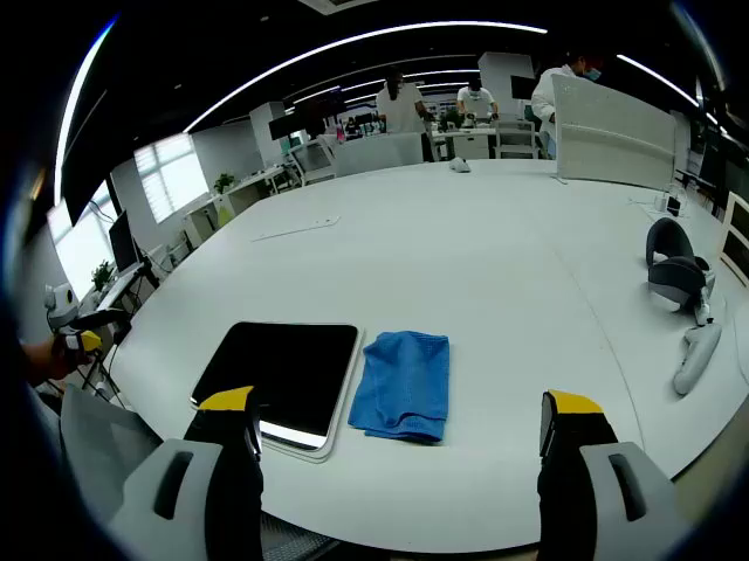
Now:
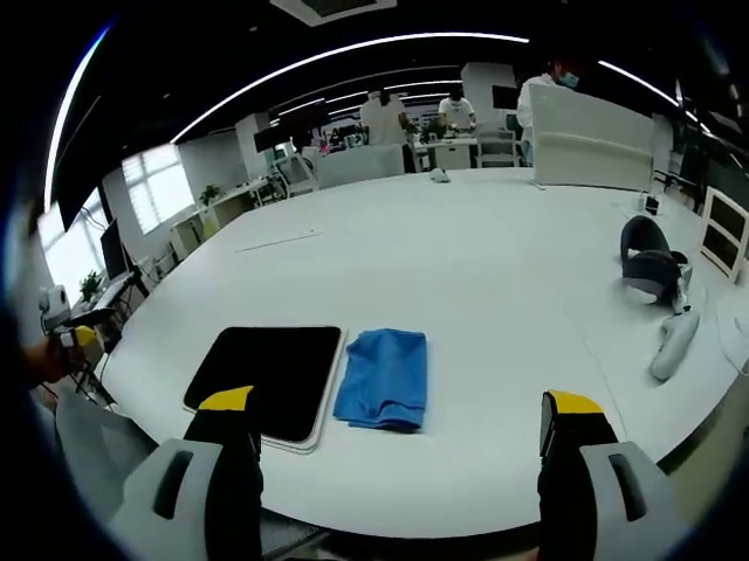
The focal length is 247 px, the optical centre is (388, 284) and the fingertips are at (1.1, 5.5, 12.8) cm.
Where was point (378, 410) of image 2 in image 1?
[397, 421]
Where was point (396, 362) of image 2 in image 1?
[417, 368]
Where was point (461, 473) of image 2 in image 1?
[481, 487]
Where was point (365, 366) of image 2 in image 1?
[384, 370]
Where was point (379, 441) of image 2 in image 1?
[397, 452]
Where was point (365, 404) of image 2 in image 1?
[384, 414]
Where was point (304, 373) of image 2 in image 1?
[319, 375]
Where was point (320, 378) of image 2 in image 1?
[335, 380]
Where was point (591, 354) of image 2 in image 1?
[614, 361]
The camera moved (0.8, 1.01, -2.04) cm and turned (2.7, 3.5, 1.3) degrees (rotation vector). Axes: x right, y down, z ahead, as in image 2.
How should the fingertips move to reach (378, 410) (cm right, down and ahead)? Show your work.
Match in image 1: (397, 421)
Lens distortion: too large to triangulate
Depth by eye: about 19.7 cm
Right of the camera: about -0.9 cm
Down from the camera: about 11.2 cm
From the fingertips = (right, down, depth) - fingertips = (-0.9, 11.2, 19.7) - (1.1, 5.5, 12.8) = (-2.0, 5.7, 6.9) cm
If I closed now, would that point be between the fingertips? no
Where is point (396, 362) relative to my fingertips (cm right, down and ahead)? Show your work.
Match in image 1: (417, 368)
Lens distortion: small
Corrected for the turn = (417, 368) rotated by (-2.7, -3.5, -1.3) degrees = (404, 380)
Disparity in y = 380 - 362 = 18 px
Pixels from centre = 380 - 284 = 96 px
Depth = (focal length * move down - pixels from centre * move ahead) / disparity = (247 * 1.01 - 96 * (-2.04)) / 18 = (249.47 - (-195.84)) / 18 = 445.31 / 18 = 24.7 cm
Right of the camera: about 0.8 cm
Down from the camera: about 8.2 cm
From the fingertips = (right, down, depth) - fingertips = (0.8, 8.2, 24.7) - (1.1, 5.5, 12.8) = (-0.3, 2.7, 11.9) cm
If I closed now, would that point be between the fingertips? no
